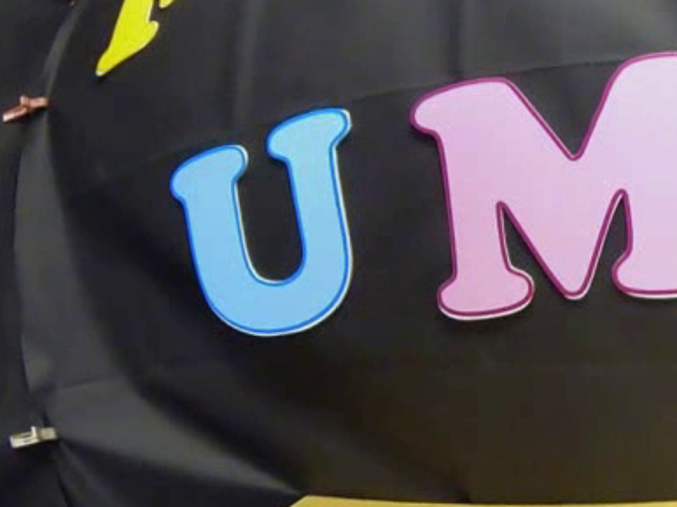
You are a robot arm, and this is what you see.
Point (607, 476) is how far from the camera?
59.0 cm.
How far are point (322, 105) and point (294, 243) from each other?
20.0 cm.
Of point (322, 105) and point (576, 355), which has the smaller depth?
Point (576, 355).
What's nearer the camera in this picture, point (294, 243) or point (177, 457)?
Point (294, 243).
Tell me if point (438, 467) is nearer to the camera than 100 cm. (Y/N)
Y.
